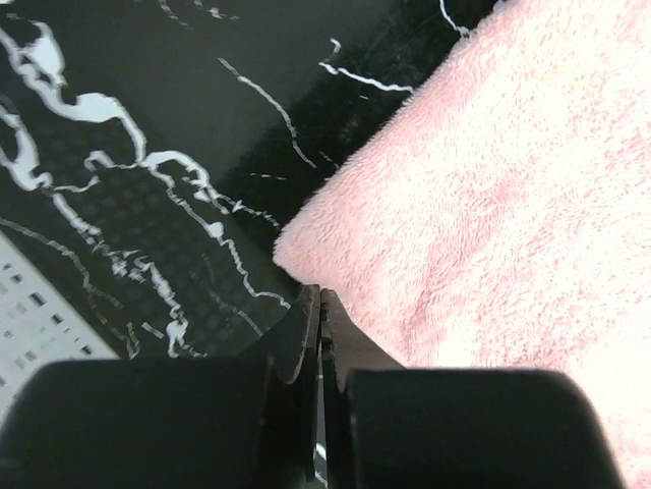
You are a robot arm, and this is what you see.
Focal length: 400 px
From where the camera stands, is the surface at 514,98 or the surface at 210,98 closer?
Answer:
The surface at 514,98
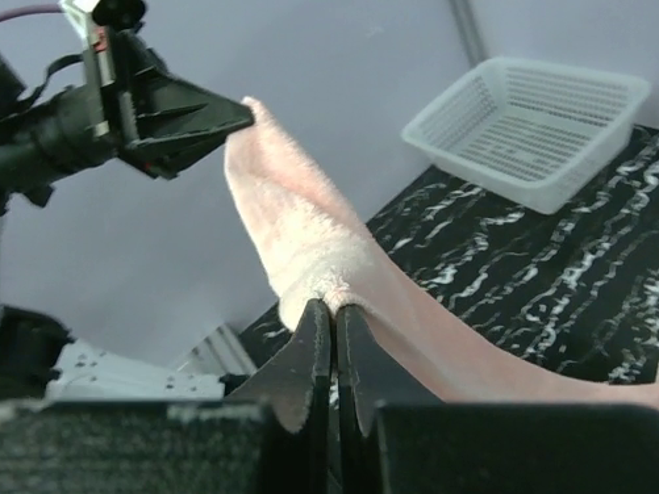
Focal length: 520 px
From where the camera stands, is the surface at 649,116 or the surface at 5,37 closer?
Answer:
The surface at 5,37
